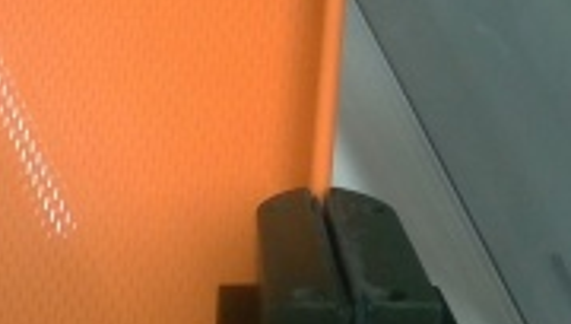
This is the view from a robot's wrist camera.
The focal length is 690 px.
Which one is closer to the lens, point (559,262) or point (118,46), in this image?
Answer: point (118,46)
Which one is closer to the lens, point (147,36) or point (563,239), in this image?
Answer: point (147,36)
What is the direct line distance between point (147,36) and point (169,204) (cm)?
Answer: 2.7
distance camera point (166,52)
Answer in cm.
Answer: 10.8
